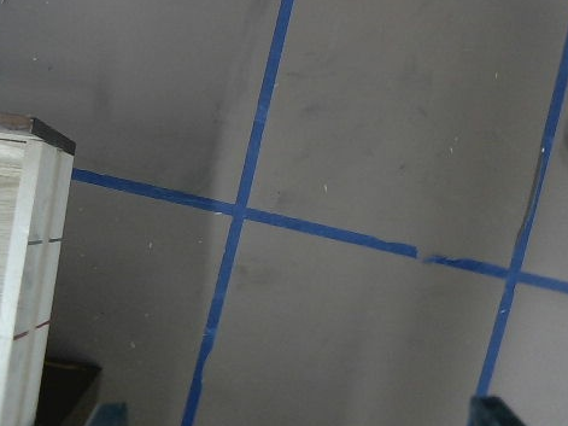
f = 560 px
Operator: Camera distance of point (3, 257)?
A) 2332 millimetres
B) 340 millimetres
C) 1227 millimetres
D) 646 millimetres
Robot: B
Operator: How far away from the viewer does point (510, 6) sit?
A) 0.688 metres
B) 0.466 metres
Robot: B
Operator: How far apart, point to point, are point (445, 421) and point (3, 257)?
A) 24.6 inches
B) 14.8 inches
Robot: B
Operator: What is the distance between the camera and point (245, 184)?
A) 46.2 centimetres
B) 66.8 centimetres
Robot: A
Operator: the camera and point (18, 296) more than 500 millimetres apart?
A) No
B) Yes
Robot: A
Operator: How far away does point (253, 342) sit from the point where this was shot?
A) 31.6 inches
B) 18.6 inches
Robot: B
